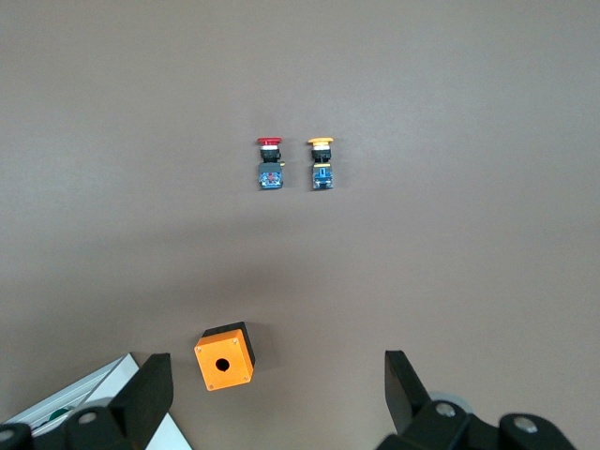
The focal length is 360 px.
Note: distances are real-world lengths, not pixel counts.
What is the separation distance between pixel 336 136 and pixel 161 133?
27.7cm

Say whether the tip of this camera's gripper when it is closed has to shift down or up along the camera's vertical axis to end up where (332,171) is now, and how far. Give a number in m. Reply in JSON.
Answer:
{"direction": "up", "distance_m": 0.148}

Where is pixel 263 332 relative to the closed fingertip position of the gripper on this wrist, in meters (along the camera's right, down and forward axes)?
(-0.055, 0.122, 0.460)

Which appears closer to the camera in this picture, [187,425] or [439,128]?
[439,128]

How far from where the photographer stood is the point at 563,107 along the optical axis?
55.7 centimetres

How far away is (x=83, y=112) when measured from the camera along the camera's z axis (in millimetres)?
572

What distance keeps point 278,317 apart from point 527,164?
474mm

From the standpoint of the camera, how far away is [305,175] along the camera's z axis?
582 millimetres

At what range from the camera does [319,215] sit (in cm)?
59.1

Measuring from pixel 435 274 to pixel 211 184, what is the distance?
1.304ft

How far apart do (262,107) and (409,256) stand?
336mm

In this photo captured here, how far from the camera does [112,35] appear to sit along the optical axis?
55.3 centimetres

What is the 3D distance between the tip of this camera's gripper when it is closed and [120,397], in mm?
68

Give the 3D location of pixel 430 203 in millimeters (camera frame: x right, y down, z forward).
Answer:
(208, -36, 585)

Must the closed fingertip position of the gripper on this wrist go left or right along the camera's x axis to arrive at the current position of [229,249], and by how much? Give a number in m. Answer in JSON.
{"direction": "left", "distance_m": 0.110}

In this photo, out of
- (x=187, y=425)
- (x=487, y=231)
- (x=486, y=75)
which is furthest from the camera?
(x=187, y=425)

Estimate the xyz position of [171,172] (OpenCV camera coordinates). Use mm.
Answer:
(-212, -86, 585)

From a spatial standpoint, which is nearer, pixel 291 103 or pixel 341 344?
pixel 291 103

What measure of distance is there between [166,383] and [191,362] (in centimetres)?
53.6

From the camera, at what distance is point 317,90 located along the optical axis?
560mm

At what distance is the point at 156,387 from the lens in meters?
0.134

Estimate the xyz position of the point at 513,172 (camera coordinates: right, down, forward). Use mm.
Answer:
(337, -87, 574)

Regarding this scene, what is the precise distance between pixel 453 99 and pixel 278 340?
48.4 cm

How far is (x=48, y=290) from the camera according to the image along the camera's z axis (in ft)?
2.031

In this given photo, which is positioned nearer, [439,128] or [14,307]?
[439,128]

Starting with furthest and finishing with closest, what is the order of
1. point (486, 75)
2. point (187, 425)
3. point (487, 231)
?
point (187, 425)
point (487, 231)
point (486, 75)

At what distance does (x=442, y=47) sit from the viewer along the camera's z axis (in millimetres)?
547
